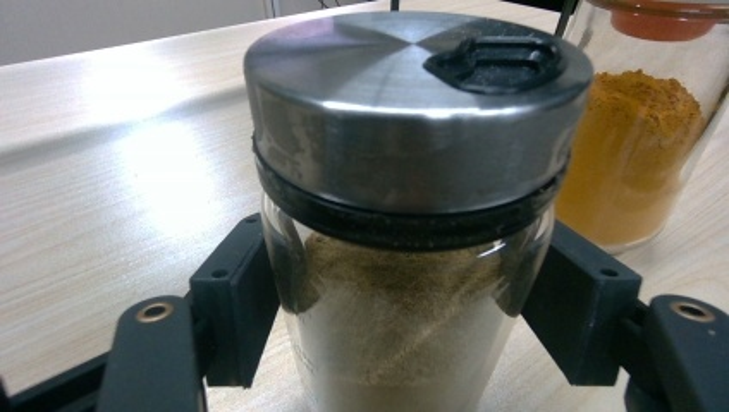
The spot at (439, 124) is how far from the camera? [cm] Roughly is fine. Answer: Approximately 4 cm
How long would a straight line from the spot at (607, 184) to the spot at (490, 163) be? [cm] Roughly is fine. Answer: Approximately 12 cm
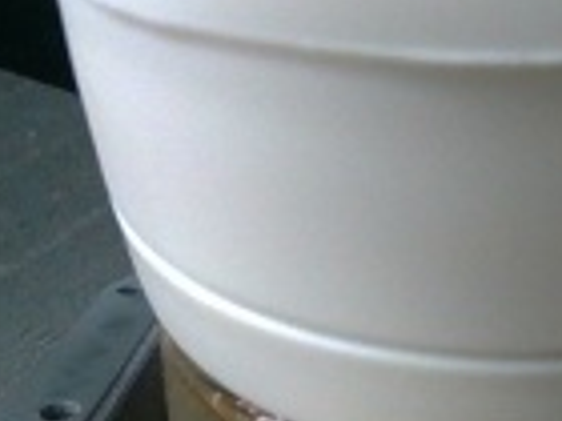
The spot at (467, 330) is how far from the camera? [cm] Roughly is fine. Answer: Approximately 5 cm
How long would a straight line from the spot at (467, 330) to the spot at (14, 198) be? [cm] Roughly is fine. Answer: Approximately 57 cm
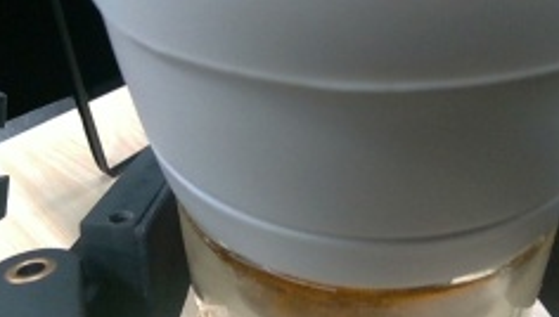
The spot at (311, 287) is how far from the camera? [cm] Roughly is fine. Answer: Approximately 7 cm
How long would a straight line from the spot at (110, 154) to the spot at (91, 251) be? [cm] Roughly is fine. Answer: Approximately 36 cm
